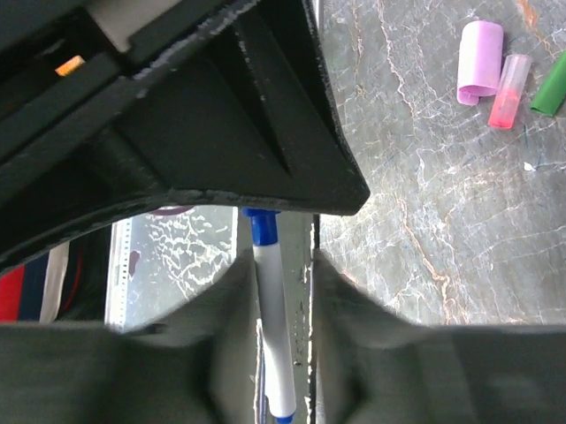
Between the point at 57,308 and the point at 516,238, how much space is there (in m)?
1.012

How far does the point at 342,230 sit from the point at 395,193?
0.055 m

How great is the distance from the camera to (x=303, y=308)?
0.331 metres

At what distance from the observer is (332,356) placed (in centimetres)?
7.6

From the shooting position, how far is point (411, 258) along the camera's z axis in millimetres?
256

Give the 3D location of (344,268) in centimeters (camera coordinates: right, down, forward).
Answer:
(4.8, 4.4, 30.0)

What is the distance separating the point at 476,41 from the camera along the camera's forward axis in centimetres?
21.7

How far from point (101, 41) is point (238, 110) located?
0.127 ft

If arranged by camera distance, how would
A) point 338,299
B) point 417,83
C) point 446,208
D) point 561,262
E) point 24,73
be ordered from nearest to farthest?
point 24,73
point 338,299
point 561,262
point 446,208
point 417,83

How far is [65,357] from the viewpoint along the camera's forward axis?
3.3 centimetres

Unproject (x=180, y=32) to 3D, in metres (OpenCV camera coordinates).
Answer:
(-0.020, -0.035, 0.074)

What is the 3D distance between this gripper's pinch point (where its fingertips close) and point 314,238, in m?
0.184

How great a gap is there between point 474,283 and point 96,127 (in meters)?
0.220

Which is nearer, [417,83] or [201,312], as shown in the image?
[201,312]

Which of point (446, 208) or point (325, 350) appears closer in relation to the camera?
point (325, 350)

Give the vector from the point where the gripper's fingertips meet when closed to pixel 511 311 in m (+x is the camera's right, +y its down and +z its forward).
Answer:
(0.125, 0.037, 0.056)

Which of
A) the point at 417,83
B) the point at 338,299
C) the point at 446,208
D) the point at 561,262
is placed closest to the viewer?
the point at 338,299

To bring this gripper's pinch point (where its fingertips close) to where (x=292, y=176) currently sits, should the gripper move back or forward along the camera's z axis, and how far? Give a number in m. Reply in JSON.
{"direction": "back", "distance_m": 0.036}

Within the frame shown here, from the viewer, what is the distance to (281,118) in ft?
0.348

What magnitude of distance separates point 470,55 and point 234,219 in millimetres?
278

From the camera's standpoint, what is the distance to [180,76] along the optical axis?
0.281 ft

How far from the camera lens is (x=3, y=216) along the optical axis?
6.7 centimetres

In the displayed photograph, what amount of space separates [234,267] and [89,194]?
5.5 cm

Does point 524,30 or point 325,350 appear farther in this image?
point 524,30

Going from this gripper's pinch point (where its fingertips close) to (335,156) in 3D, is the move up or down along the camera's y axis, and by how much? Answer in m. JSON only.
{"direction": "up", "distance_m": 0.036}

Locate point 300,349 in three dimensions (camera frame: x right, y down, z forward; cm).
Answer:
(1.5, 11.9, 32.9)

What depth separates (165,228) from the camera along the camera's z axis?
0.567 meters
